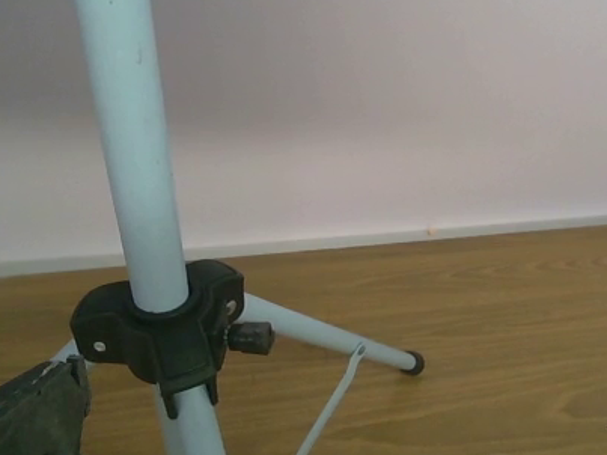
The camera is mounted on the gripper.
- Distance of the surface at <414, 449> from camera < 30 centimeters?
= No.
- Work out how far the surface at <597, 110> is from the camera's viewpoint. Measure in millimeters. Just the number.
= 610
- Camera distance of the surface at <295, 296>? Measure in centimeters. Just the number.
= 57.4
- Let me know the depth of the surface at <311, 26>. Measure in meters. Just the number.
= 0.513
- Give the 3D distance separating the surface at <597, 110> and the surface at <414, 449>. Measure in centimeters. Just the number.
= 40.7
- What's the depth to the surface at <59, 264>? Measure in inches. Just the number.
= 24.0
